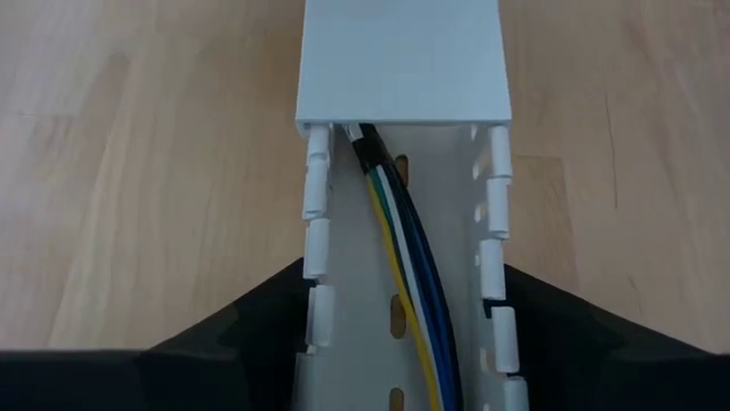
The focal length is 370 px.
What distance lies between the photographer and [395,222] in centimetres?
11.1

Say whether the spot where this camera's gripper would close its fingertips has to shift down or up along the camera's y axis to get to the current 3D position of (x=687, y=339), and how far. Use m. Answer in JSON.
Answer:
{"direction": "down", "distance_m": 0.023}

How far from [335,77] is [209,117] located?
0.07 metres

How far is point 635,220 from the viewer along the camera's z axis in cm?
13.1

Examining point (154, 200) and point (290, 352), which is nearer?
point (290, 352)

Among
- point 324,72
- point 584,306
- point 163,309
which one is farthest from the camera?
point 163,309

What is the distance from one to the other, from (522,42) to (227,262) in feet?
0.48

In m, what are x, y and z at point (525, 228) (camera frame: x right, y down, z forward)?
(0.055, 0.007, 0.129)

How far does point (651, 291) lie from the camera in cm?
12.3

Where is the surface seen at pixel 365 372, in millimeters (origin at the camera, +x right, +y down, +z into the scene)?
(-1, 49, 111)

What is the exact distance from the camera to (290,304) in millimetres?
80

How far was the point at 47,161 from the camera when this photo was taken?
135mm

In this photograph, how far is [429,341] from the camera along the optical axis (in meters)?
0.10

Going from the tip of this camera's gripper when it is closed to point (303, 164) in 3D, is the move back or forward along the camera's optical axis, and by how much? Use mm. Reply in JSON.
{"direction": "forward", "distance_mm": 27}

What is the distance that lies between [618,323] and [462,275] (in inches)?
1.98

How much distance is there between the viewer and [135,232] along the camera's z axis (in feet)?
0.42

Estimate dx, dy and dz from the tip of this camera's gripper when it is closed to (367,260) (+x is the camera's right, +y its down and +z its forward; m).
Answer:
(-0.010, -0.003, 0.008)

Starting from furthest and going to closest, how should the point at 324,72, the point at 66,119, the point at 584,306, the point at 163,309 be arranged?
the point at 66,119 > the point at 163,309 > the point at 324,72 > the point at 584,306

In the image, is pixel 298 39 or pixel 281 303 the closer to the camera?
pixel 281 303

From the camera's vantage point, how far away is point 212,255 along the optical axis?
0.12 m

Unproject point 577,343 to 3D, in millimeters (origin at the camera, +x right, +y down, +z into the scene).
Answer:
(37, 24, 65)

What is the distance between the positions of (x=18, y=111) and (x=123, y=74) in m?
0.04

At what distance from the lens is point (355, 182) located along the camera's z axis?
12.2cm

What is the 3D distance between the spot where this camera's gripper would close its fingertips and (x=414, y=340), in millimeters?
21

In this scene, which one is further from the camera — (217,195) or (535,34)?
(535,34)

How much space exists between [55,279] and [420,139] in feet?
0.43

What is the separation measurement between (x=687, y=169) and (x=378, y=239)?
121mm
